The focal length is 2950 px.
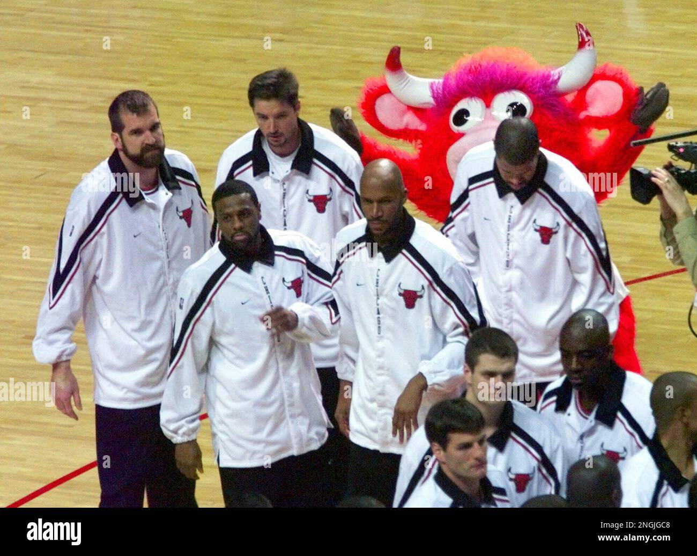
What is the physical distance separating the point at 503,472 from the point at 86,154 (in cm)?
1062

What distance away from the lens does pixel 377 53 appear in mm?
21984

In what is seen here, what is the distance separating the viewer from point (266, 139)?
10797mm

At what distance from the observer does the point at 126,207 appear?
9.87 m

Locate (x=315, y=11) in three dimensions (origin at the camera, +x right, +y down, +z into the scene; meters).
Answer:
(-0.27, -2.18, 24.20)

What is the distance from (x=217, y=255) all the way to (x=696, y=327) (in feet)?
18.6

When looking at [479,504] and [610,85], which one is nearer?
[479,504]

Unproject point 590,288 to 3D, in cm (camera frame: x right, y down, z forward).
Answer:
(82, 4, 1008)

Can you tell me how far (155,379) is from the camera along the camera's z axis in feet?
32.9

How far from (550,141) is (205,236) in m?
2.47

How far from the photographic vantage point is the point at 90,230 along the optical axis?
32.2 ft

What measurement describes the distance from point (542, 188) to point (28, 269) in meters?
6.00

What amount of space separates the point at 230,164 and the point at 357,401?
1.52 m

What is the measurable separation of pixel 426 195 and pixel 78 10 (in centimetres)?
1200

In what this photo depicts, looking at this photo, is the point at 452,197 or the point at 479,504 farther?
the point at 452,197

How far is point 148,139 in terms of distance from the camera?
9.84m

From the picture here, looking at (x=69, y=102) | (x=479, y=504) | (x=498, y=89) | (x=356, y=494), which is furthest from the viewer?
(x=69, y=102)

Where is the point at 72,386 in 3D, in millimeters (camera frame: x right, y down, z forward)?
(-920, 362, 9859)

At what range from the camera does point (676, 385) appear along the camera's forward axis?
8344 millimetres

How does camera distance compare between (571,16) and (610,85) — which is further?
(571,16)

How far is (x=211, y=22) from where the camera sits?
23.6m

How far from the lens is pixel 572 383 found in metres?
8.91

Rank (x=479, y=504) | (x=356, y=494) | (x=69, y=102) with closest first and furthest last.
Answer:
(x=479, y=504) → (x=356, y=494) → (x=69, y=102)
